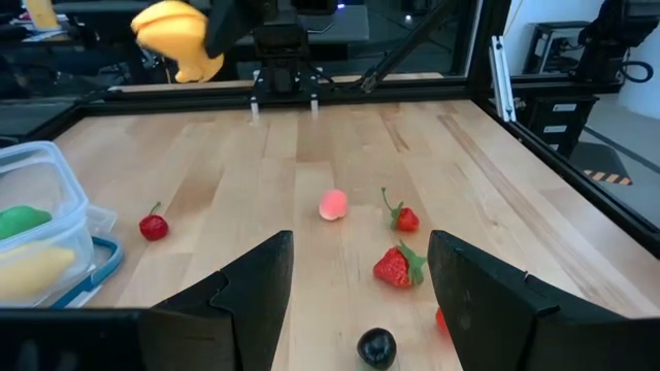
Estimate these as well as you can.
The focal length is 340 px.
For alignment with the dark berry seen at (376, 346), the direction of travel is right.
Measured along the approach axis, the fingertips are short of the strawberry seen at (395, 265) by 0.132 m.
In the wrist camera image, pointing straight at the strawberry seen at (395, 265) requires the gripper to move down.
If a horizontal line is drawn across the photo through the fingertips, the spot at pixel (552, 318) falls below it.
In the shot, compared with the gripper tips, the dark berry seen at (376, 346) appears lower.
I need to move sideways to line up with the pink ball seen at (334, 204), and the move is 0.009 m to the left.
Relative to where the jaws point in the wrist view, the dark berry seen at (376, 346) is 0.113 m down.
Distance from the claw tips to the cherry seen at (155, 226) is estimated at 0.282 m.
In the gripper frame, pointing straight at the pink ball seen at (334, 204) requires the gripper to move down.
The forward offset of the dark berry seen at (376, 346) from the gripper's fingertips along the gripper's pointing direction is 0.070 m.
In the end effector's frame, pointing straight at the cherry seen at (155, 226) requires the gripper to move down.
